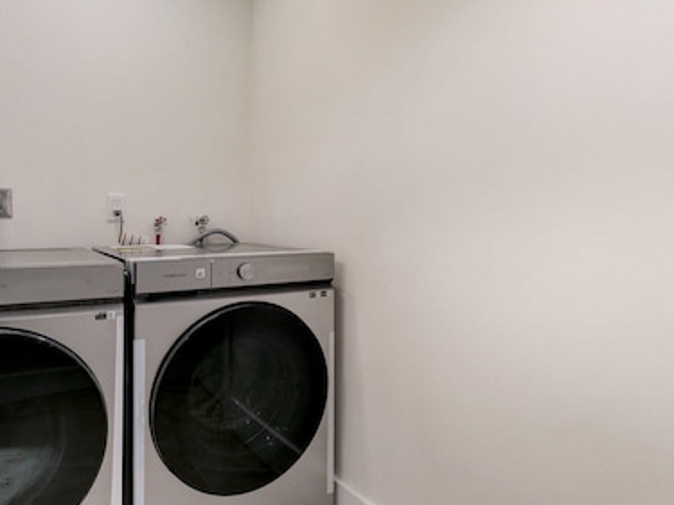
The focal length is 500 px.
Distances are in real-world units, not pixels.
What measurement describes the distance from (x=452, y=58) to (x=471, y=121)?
0.20m

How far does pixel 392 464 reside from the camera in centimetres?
162

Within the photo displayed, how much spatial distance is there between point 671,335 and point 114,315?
1309 mm

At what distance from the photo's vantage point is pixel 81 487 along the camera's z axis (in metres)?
1.38

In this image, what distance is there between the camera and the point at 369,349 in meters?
1.71

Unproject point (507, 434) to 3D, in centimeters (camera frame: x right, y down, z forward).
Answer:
(42, 44, 126)

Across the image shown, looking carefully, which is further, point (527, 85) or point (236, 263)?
point (236, 263)

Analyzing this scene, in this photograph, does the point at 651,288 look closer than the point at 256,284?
Yes

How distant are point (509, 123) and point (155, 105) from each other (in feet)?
5.19

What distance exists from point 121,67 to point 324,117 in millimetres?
922

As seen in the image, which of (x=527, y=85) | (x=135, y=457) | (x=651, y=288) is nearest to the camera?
(x=651, y=288)

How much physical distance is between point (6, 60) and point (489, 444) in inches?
83.0

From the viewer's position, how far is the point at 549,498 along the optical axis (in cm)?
117

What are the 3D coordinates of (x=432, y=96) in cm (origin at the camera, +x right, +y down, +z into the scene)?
(27, -45, 142)

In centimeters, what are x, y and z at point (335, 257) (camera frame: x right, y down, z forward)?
(-1, 1, 183)

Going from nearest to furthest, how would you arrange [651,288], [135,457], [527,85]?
1. [651,288]
2. [527,85]
3. [135,457]

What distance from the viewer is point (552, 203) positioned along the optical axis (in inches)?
44.3

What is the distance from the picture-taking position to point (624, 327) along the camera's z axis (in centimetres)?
101

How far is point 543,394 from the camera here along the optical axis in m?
1.17

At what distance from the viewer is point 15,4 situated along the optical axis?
187 cm

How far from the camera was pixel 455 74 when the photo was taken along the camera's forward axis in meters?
1.34

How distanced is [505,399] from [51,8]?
2.14 metres

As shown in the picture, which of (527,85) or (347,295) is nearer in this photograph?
(527,85)
